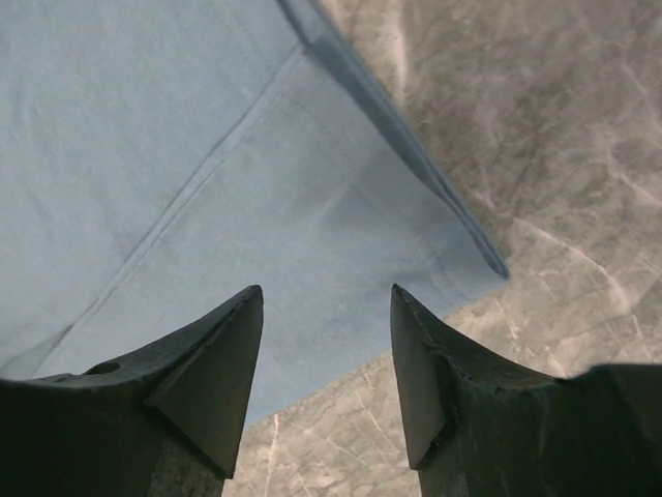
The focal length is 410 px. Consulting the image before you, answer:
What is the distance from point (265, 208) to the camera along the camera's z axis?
190mm

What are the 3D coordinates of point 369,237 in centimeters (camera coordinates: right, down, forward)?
(1.4, -0.4, 18.4)

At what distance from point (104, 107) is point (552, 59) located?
189mm

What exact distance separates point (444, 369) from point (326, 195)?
4.58 inches

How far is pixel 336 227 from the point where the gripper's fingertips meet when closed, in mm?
46

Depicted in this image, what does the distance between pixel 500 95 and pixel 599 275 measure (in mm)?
87

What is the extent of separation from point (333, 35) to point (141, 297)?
0.172 m

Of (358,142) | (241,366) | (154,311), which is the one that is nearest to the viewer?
(241,366)

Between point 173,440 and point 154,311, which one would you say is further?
point 154,311

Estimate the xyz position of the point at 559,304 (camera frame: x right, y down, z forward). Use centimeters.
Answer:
(9.8, 2.6, 18.0)

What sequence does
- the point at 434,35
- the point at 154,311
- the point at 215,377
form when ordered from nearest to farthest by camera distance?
the point at 215,377 → the point at 434,35 → the point at 154,311

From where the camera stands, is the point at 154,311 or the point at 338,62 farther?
the point at 154,311

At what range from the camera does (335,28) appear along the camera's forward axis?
15.4cm

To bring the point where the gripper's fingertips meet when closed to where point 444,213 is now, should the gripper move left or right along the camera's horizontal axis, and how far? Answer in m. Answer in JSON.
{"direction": "right", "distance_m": 0.050}

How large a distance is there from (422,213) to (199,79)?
0.364 feet

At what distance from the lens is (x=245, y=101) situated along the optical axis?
17.2 cm

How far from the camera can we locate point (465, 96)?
15.4 cm

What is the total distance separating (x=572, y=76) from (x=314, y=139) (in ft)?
0.324

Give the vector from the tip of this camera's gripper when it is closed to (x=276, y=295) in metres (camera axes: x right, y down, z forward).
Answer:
(-0.027, 0.007, 0.059)

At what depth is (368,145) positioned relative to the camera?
0.168m

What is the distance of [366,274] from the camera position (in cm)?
19.2

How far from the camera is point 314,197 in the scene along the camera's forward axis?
18.2 cm

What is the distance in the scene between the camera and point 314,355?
216 millimetres

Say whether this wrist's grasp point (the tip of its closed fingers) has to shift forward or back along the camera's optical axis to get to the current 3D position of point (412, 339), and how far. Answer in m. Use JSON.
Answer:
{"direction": "back", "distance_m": 0.046}

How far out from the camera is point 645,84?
140 mm

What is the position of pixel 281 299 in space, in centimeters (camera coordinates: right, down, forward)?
(-2.9, 2.7, 20.9)

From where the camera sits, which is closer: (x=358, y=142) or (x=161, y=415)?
(x=161, y=415)
